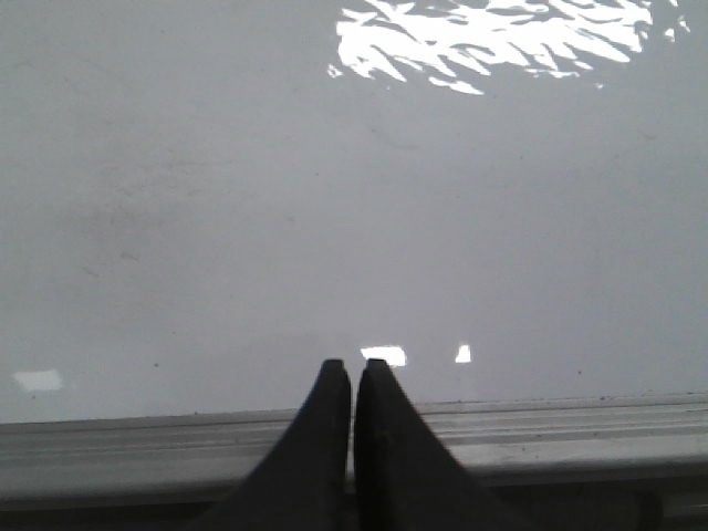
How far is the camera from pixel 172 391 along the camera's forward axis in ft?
0.513

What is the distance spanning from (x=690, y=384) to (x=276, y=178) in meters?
0.139

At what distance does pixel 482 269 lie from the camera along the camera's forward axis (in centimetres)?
16.5

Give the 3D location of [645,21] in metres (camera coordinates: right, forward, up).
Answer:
(0.093, 0.176, 0.071)

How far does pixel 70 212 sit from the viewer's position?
15.9 cm

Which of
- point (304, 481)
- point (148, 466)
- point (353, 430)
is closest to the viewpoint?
point (304, 481)

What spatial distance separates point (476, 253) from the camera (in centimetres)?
16.5

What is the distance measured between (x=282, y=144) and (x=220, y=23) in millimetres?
40

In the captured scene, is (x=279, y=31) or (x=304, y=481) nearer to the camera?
(x=304, y=481)

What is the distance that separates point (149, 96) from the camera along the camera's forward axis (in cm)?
16.4

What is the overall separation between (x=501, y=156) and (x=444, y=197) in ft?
0.073

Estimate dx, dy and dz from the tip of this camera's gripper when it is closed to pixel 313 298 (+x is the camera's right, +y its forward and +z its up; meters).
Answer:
(-0.012, 0.045, 0.017)

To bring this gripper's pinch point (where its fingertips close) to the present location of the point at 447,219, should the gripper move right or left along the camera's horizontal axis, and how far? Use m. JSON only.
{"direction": "right", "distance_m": 0.029}

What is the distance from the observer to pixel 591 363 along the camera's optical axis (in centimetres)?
16.5

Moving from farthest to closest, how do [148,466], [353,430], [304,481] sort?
[148,466] → [353,430] → [304,481]

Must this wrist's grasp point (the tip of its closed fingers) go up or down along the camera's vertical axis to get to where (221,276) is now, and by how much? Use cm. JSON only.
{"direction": "up", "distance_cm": 2.3}

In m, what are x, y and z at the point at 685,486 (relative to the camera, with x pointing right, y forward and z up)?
(0.097, 0.161, -0.071)

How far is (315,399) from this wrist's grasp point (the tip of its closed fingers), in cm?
2.5

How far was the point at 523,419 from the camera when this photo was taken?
162mm

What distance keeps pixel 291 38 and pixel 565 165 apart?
0.304 ft

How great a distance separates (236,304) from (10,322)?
0.062 metres

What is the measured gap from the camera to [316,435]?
82 mm

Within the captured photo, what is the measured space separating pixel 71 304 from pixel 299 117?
0.085 metres

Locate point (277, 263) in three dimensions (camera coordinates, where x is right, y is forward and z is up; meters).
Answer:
(-0.023, 0.161, -0.006)

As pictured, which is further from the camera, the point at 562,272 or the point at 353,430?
the point at 562,272

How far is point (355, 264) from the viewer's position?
0.163m

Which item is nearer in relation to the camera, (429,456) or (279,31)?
(429,456)
